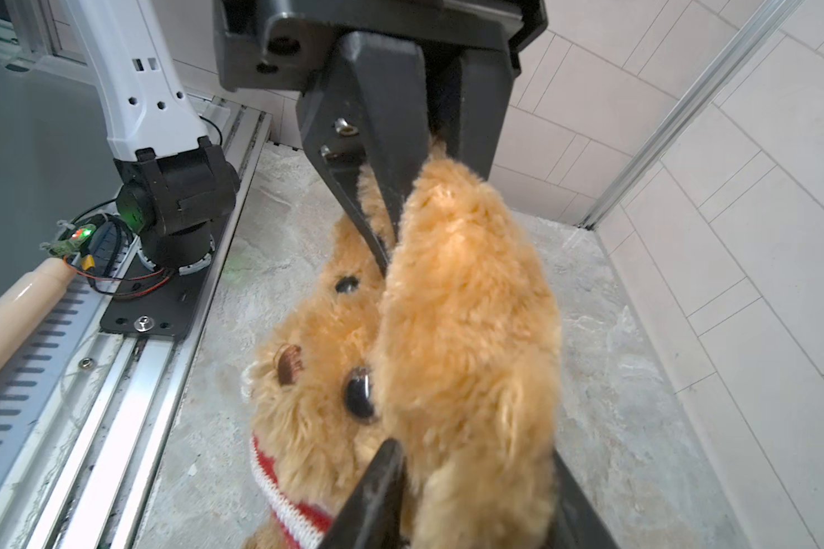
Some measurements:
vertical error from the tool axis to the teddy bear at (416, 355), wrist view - 1.2 inches up
